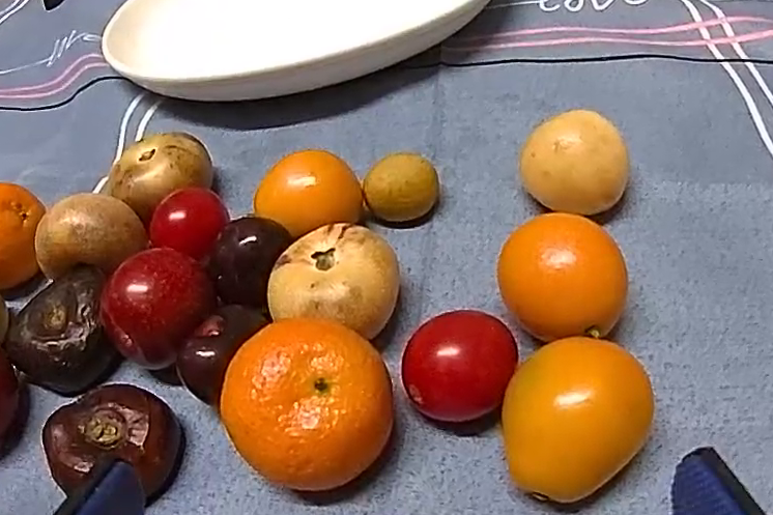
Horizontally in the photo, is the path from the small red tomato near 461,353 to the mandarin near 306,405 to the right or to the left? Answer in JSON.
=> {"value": "left"}
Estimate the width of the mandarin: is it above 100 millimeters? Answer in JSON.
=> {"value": false}
